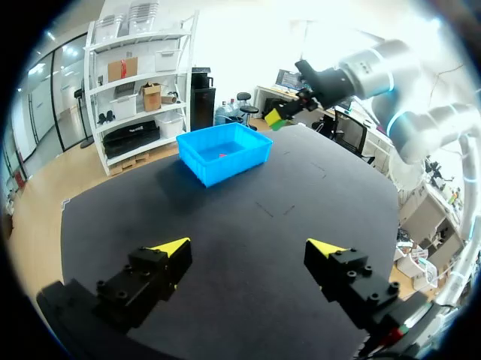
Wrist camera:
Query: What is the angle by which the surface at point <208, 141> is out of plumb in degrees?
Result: 6
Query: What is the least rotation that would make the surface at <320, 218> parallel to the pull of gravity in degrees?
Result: 90
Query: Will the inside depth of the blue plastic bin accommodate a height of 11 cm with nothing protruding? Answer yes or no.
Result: No
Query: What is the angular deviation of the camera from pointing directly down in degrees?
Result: 51
